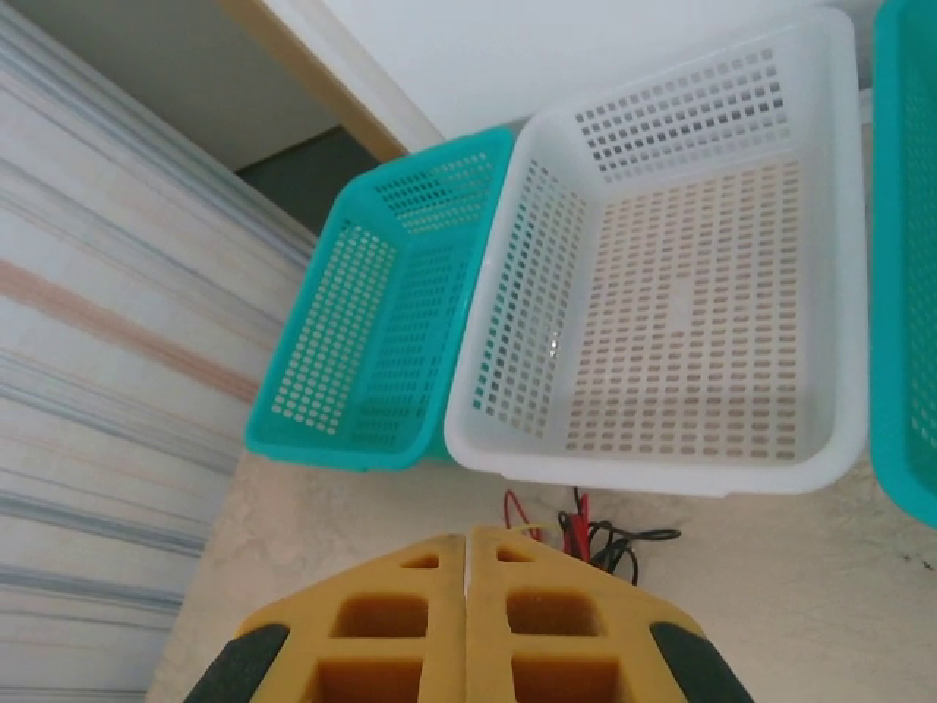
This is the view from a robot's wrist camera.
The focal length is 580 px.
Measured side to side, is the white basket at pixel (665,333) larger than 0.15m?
yes

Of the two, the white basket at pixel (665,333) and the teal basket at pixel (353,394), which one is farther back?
teal basket

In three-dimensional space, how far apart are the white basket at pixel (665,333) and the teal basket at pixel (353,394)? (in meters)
0.363

